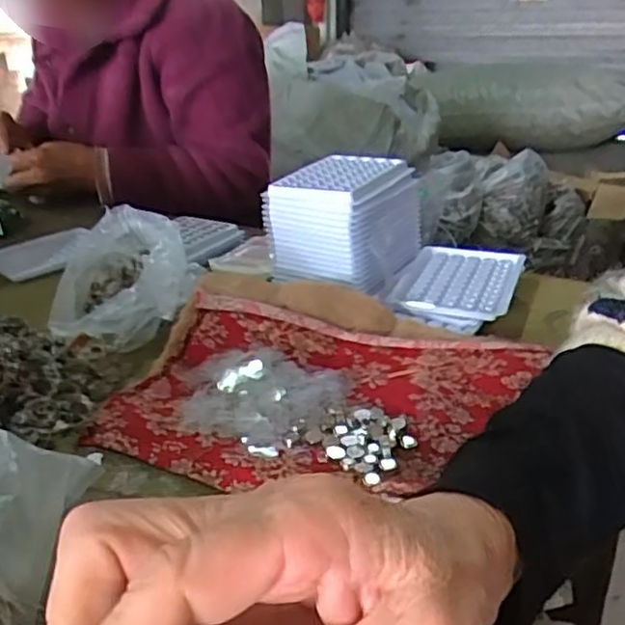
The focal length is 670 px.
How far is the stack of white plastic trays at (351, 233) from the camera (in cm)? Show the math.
Edges: (264, 224), (420, 224)
Real span ~ 14.6 cm
Span in pixels = 420 - 264 = 156 px
Depth = focal length * real span / span in pixels = 670 * 14.6 / 156 = 62.7 cm
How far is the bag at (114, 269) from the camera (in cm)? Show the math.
Edges: (160, 214), (115, 347)
Real span ~ 11.9 cm
Span in pixels = sqrt((160 - 115)**2 + (347 - 214)**2) = 140 px
Depth = focal length * real span / span in pixels = 670 * 11.9 / 140 = 57.0 cm
